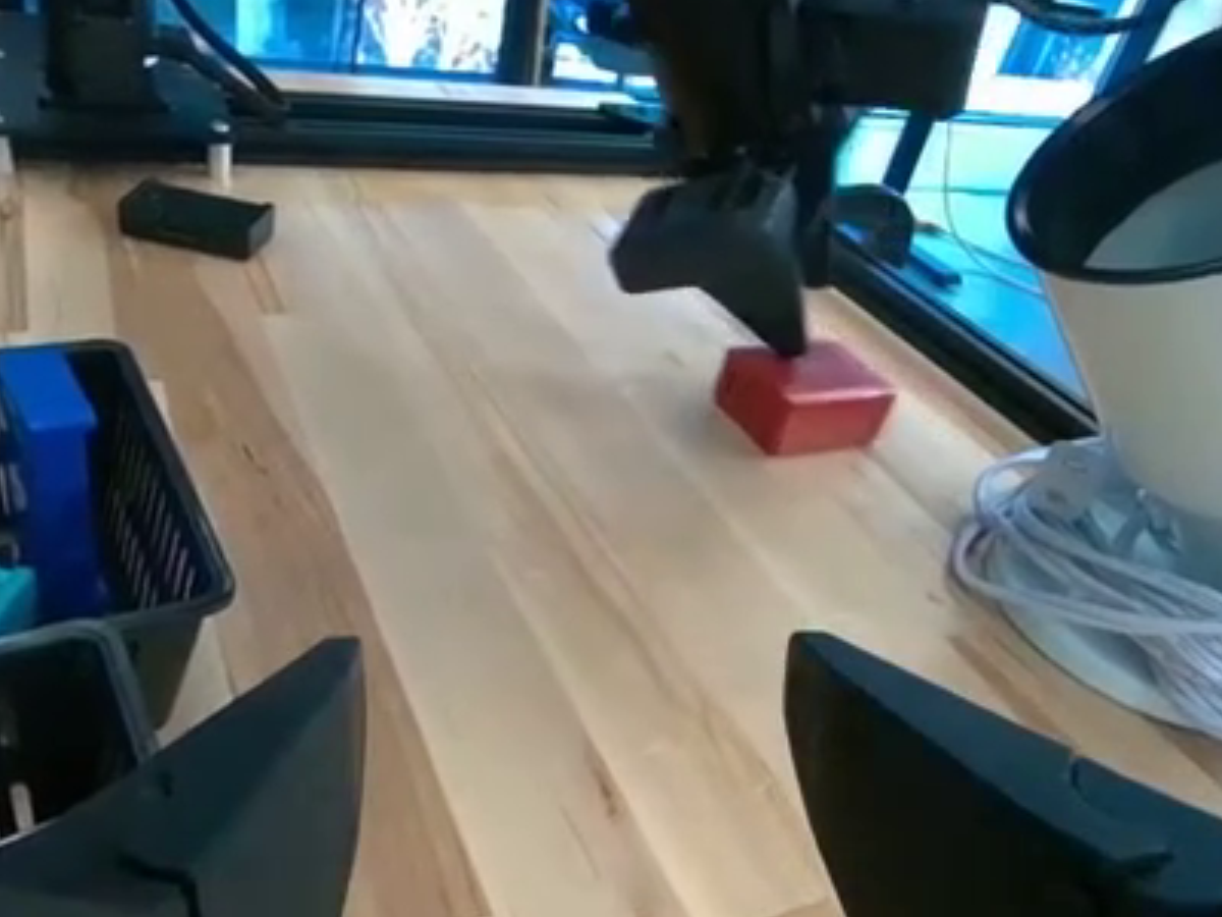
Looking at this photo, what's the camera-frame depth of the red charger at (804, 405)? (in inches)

14.9

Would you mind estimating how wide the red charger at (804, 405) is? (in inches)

1.5

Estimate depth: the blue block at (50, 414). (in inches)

8.9

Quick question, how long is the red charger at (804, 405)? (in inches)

2.7

